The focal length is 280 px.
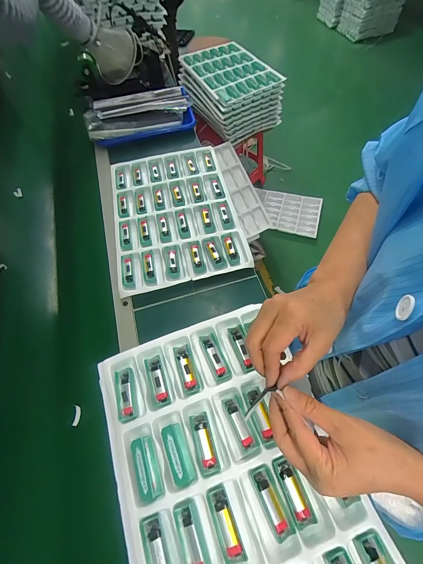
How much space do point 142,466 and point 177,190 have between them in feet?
2.08

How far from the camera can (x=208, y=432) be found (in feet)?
1.42

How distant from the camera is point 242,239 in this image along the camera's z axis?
69.1 cm

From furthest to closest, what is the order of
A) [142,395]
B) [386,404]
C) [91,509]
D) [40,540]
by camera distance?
[91,509] → [40,540] → [142,395] → [386,404]

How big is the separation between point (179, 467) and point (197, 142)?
2.899 feet

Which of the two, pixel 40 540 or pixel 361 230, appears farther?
pixel 40 540

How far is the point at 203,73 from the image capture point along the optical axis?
3.949 ft

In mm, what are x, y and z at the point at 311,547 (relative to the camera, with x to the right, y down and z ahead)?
(127, 337, 357)

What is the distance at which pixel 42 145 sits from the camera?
4.147 ft

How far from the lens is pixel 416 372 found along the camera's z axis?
0.727ft

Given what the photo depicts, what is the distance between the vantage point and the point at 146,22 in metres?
1.04

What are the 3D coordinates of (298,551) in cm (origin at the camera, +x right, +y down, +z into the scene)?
(11.1, 34.1, 35.6)

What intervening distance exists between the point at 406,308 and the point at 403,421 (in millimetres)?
115

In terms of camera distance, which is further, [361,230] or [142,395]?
[142,395]

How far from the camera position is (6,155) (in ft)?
4.47

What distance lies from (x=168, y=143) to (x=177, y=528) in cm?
97.3

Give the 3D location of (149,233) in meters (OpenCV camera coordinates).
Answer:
(-0.158, -0.124, 0.715)

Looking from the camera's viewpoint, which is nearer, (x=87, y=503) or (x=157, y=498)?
(x=157, y=498)

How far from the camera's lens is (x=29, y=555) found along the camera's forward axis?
680 millimetres

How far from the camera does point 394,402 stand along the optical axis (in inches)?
10.05

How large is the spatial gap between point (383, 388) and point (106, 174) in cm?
82.6

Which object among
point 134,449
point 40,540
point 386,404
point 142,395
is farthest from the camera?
point 40,540

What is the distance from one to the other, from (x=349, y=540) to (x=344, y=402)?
0.589ft
